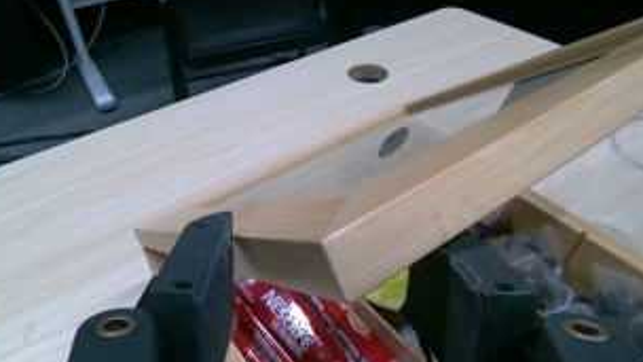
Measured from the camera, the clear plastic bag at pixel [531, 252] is 28.6 cm away.
